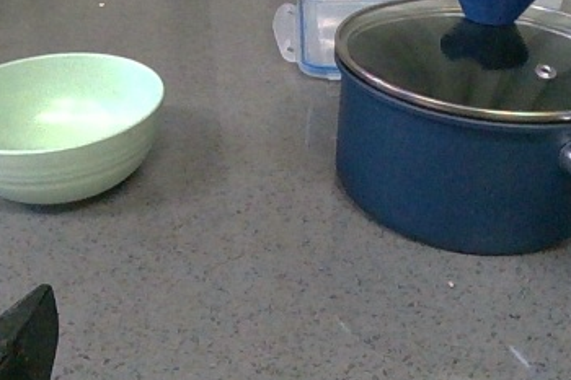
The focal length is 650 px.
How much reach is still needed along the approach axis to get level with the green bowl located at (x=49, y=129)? 306 mm
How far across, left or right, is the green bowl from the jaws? left 148 mm
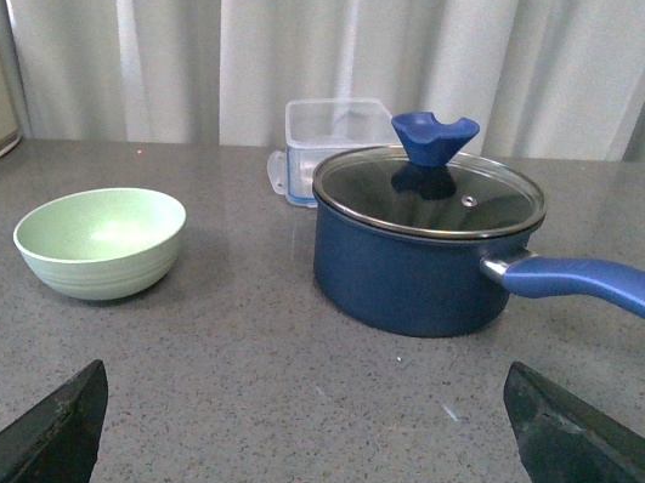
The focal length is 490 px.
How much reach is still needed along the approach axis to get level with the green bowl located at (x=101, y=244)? 307 mm
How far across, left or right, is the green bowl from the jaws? left 148 mm
